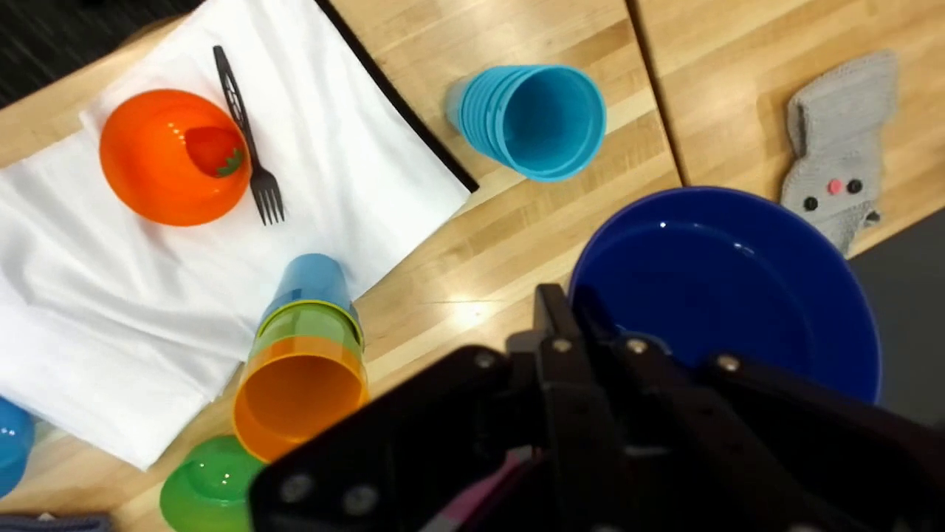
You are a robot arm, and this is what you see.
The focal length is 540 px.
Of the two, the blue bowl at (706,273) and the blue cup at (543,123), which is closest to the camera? I'd say the blue bowl.
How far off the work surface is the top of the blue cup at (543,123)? Its top is 222 mm up.
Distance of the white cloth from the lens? Maybe 531 mm.
